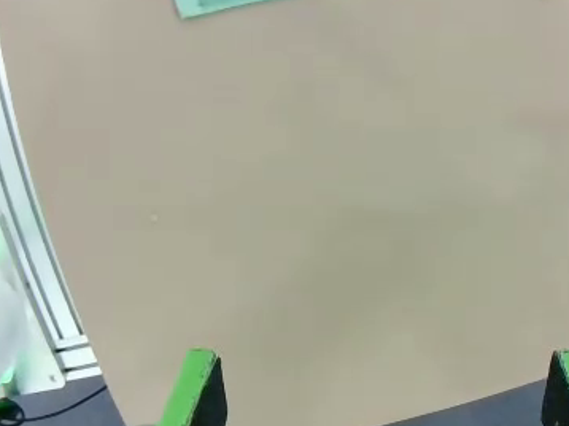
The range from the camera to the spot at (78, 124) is 478 mm.
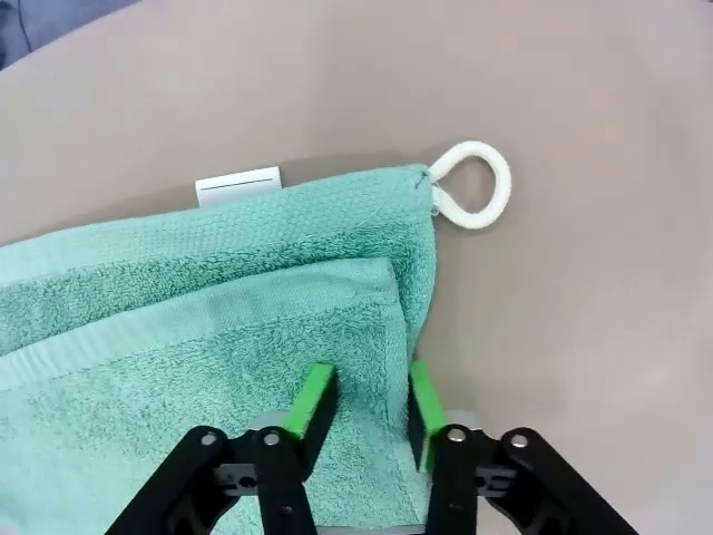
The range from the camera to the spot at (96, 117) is 125 mm.
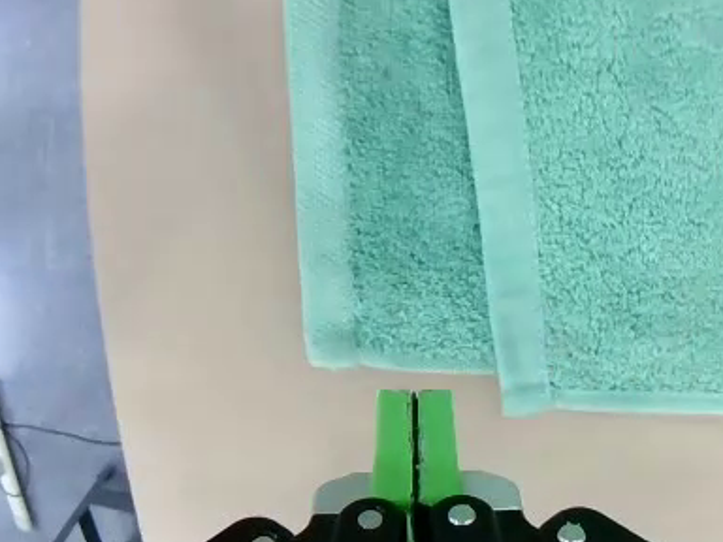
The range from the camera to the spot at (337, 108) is 221 mm.
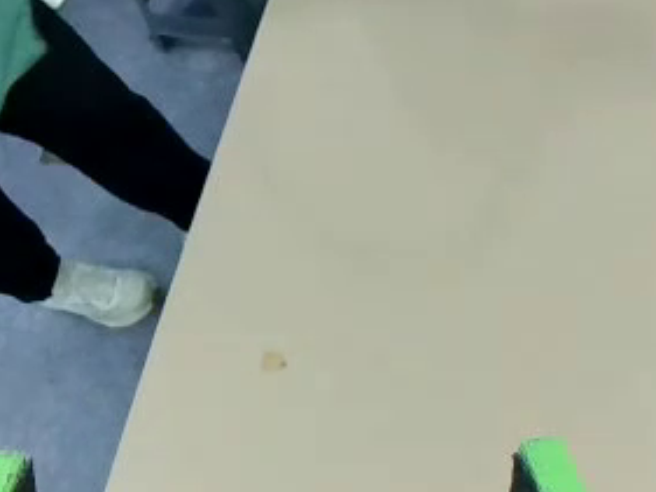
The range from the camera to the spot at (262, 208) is 684 mm.
